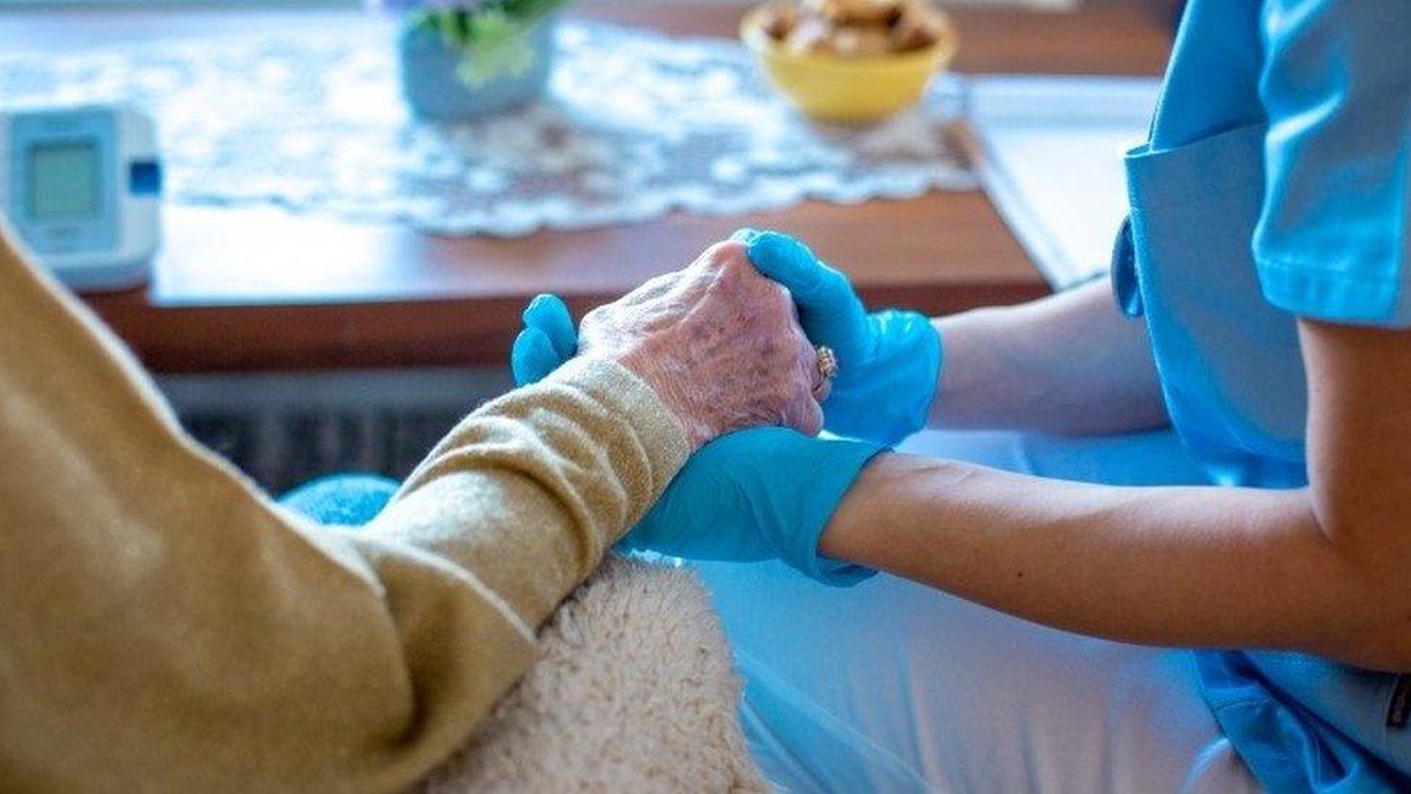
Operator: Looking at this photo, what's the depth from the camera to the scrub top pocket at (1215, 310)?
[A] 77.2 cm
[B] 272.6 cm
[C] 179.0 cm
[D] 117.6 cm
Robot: [D]
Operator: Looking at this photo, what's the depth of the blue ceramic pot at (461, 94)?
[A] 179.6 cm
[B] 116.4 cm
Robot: [A]
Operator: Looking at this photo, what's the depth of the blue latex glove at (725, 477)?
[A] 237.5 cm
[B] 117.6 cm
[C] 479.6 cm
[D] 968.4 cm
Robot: [B]
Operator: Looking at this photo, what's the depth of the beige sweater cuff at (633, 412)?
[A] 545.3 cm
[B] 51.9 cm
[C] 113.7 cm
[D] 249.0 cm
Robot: [C]
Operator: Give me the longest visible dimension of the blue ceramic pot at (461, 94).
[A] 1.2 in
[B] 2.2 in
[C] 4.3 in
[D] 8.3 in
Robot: [C]
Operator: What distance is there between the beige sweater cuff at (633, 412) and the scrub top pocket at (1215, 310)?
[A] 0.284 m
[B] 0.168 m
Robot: [A]
